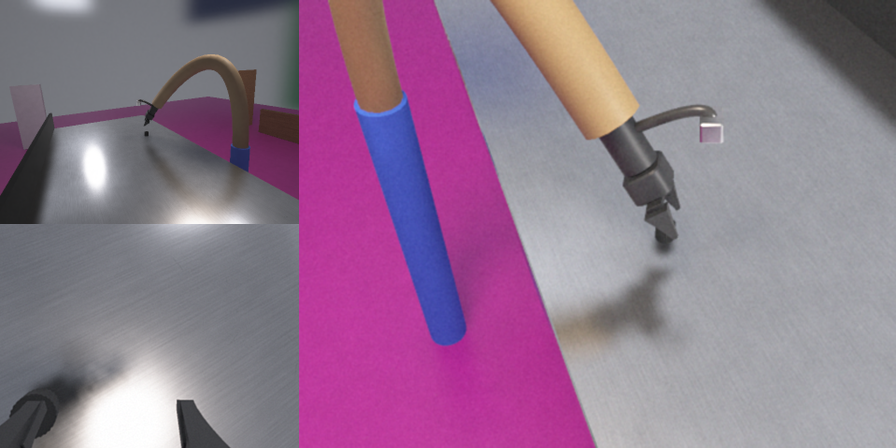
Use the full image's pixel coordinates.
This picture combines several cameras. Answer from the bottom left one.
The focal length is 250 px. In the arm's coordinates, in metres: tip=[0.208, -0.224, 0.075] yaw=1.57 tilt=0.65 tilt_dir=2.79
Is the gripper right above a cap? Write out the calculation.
Cap: pixel (50, 407)
Spot straight below the gripper: (100, 384)
Gap right in the image ≈ -0.034 m
Gap up in the image ≈ -0.010 m
Image right, in the arm's axes = (cos(yaw), sin(yaw)) = (cos(1.57), sin(1.57)) = (0.001, 1.000)
Image up, in the arm's axes = (-sin(yaw), cos(yaw)) = (-1.000, 0.001)
Move = gap right · image right + gap up · image up = -0.034 · (0.001, 1.000) + (-0.010) · (-1.000, 0.001) = (0.010, -0.034) m
Goal = tip + move = (0.208, -0.224) + (0.010, -0.034) = (0.218, -0.258) m
Distance to move = √(0.010² + (-0.034)²) = 0.035 m
Lined up (within 0.02 m)? 0.035 ≥ 0.02, so no
